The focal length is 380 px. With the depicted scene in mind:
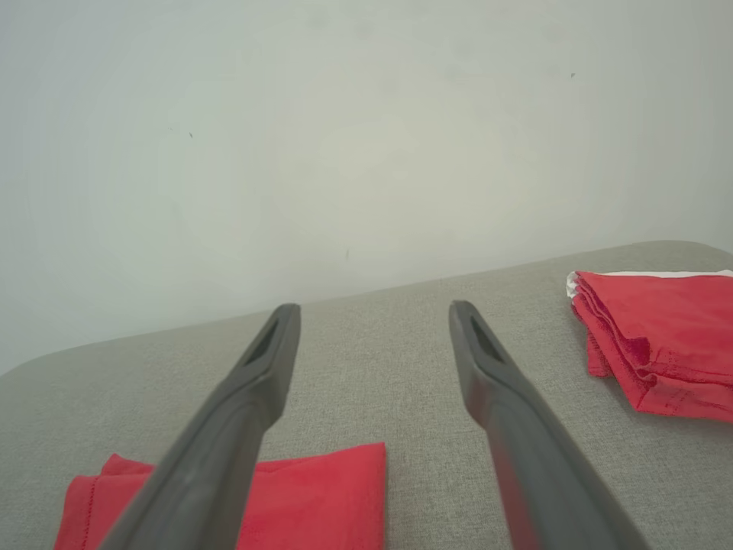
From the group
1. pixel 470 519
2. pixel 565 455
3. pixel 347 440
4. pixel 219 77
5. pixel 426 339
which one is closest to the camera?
pixel 565 455

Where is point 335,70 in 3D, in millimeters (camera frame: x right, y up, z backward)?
(-43, 284, -545)

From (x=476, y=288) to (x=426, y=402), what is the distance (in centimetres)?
19.1

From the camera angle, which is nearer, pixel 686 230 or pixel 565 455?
pixel 565 455

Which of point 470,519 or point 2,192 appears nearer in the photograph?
point 470,519

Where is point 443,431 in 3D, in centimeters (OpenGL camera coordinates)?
(5.5, -11.2, -25.7)

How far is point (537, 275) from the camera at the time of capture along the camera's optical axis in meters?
0.436

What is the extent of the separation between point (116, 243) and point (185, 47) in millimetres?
347

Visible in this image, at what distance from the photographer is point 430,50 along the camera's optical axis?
523 mm

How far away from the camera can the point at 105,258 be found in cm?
69.4

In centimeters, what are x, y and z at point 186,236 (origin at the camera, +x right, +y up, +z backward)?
(-30.9, 6.5, -66.5)

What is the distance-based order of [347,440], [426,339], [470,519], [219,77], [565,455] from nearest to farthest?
[565,455] < [470,519] < [347,440] < [426,339] < [219,77]

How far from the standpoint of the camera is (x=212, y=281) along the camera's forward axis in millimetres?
694

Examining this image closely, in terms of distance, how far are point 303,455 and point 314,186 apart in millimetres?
440

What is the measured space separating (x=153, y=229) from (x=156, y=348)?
0.853ft

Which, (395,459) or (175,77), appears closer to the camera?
(395,459)

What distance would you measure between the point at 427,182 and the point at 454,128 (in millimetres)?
85

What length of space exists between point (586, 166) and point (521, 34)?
0.207m

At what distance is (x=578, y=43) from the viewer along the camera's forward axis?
1.644 feet

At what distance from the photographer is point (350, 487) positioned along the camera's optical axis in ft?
0.741

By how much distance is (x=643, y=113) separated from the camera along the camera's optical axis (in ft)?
1.717

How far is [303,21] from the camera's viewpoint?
52.5 centimetres

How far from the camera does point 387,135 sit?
1.874 ft
